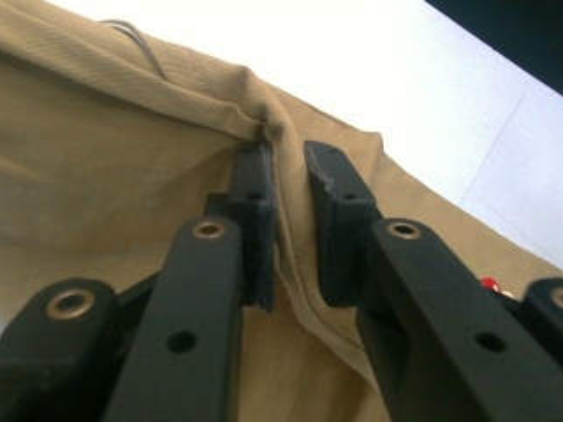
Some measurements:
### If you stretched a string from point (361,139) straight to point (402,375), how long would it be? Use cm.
About 20.7 centimetres

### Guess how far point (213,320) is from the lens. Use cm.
About 5.7 centimetres

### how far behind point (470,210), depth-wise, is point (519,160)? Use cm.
About 5.6 centimetres

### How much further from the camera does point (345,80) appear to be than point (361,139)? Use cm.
About 4.4 centimetres

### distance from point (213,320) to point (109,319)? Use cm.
About 1.9 centimetres

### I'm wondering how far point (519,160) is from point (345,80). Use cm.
About 16.1 centimetres

